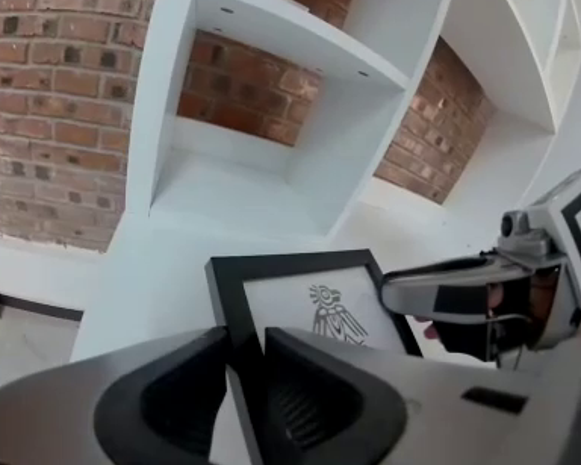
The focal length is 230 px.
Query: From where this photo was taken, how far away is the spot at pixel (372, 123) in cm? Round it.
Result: 30 cm
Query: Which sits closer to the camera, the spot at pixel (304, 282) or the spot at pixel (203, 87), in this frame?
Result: The spot at pixel (304, 282)
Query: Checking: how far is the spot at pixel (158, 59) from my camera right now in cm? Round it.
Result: 15 cm
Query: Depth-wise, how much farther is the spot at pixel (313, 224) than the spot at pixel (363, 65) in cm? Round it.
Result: 15 cm
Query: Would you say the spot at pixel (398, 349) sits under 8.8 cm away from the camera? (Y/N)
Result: N
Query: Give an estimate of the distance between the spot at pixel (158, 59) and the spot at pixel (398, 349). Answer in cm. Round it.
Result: 31 cm
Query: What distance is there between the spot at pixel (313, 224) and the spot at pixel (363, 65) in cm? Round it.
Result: 24 cm
